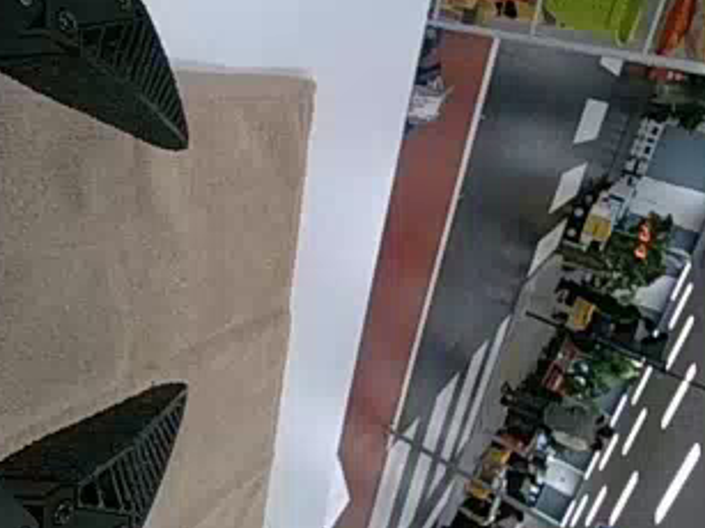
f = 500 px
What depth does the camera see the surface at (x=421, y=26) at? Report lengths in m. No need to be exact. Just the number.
0.5
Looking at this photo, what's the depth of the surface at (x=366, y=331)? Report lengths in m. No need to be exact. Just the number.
2.7
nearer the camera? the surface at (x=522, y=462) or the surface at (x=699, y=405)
surface at (x=699, y=405)
